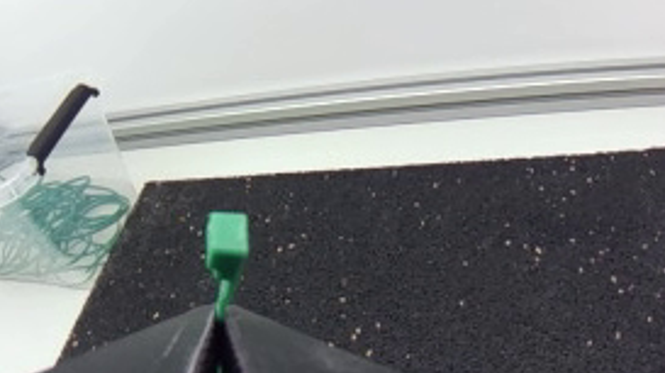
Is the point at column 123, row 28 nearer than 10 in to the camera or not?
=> Nope.
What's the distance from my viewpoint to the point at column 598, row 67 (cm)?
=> 56.4 cm.
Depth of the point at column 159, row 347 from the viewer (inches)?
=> 2.8 in.
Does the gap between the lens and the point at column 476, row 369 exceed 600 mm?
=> Nope.
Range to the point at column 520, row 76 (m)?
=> 0.582 m.
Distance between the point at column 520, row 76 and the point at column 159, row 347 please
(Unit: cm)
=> 57.9 cm.
